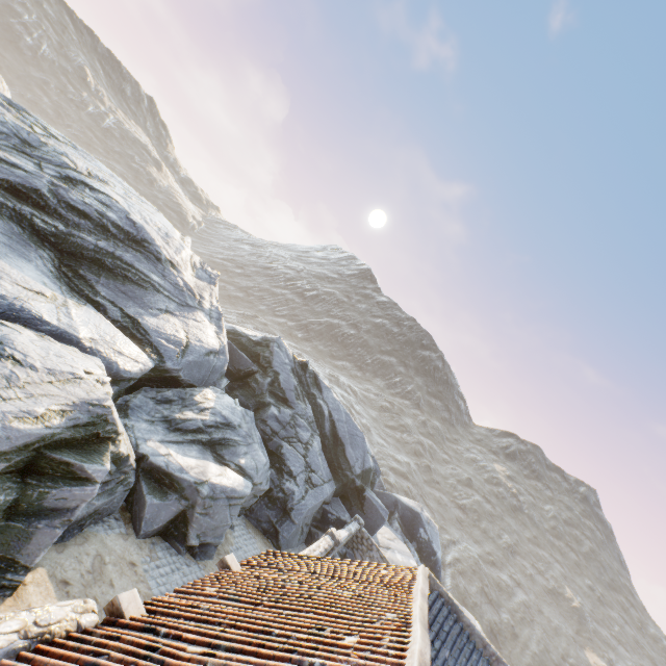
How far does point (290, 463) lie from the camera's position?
18219 millimetres

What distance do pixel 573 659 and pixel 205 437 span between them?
61971 mm

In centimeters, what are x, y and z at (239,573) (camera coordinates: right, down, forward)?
(-202, 523, 723)

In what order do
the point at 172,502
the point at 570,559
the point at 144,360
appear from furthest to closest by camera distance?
1. the point at 570,559
2. the point at 144,360
3. the point at 172,502

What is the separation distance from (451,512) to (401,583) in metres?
58.0

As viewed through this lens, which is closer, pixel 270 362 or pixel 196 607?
pixel 196 607

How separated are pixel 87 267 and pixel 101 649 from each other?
1341cm

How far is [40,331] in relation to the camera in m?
9.20

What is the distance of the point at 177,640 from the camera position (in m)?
4.34

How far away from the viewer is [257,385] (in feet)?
69.6

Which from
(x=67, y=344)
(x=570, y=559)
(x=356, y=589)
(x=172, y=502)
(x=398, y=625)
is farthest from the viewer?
(x=570, y=559)

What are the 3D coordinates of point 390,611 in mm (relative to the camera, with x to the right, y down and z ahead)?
(969, 4673, 5590)

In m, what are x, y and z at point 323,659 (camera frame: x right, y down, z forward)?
(-0.12, 3.98, 4.06)

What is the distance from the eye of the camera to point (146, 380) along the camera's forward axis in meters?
13.8

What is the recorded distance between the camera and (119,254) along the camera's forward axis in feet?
46.8

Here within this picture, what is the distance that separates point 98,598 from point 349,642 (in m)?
7.19

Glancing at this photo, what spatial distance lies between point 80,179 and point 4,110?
18.1 feet

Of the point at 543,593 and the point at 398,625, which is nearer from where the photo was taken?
the point at 398,625

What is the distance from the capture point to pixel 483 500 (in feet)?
225

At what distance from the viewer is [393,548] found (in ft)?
74.0

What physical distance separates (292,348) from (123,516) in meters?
66.8

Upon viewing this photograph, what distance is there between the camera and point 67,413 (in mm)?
7047

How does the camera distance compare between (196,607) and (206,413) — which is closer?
(196,607)
